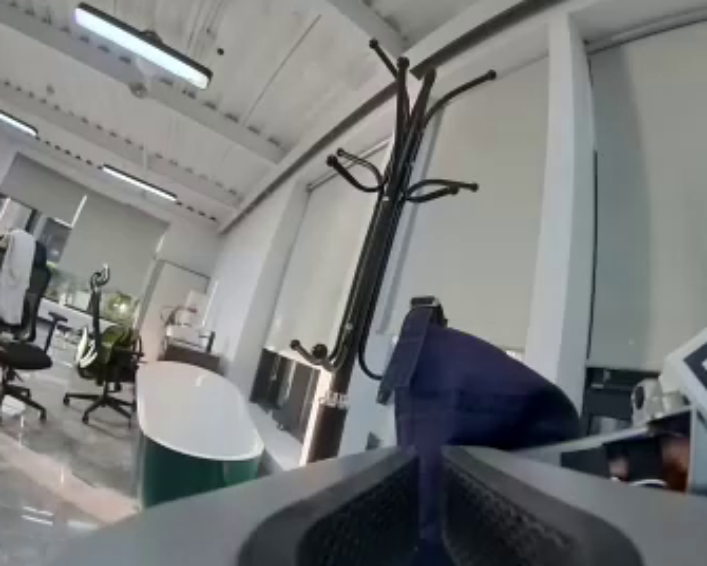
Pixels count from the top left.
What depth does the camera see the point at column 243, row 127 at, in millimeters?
3211

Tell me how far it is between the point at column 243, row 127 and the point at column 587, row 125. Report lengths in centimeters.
325.4

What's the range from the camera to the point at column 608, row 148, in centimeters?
83.7

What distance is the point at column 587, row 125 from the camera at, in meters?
0.858

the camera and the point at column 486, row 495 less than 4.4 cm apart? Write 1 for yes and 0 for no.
0

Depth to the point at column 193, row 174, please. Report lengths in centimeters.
444.3

